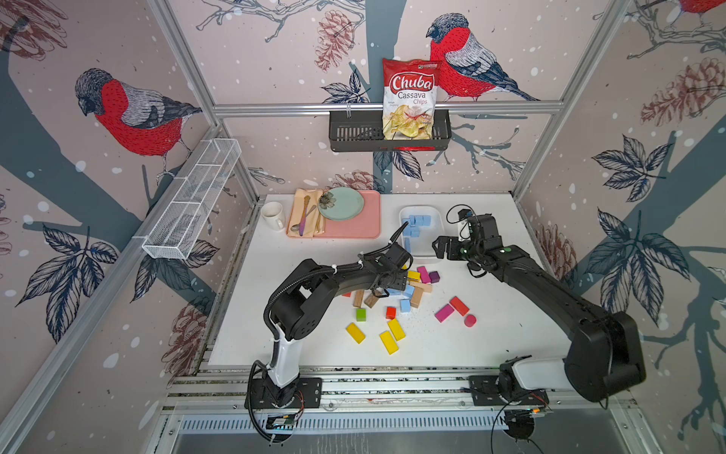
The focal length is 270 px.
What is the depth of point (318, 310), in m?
0.50
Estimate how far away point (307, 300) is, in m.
0.53
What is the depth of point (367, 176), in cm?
120.0
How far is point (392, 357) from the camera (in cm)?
81.3
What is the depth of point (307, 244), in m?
1.07
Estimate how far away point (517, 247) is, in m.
0.63
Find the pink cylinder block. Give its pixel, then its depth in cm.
(470, 320), 85.9 cm
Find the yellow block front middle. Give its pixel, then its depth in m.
(390, 345), 0.826 m
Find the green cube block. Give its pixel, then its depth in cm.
(361, 314), 87.9 cm
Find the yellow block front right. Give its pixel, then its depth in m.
(399, 333), 0.843 m
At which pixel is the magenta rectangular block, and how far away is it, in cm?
(443, 314), 88.5 cm
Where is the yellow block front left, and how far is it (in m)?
(359, 337), 0.837 m
